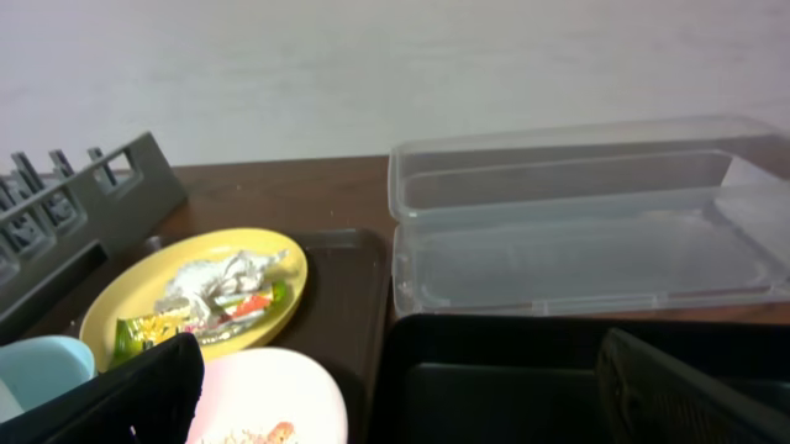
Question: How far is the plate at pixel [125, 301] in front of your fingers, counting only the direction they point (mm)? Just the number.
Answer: 224

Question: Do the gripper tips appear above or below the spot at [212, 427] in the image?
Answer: above

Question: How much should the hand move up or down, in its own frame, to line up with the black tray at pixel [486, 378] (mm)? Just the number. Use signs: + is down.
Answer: 138

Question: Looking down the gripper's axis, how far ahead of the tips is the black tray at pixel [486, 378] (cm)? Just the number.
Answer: 13.0

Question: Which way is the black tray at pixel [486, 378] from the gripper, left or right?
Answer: right

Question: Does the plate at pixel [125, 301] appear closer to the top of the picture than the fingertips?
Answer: yes

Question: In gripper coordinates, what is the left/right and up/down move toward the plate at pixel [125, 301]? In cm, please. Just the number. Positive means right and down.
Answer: -24.3, 14.6

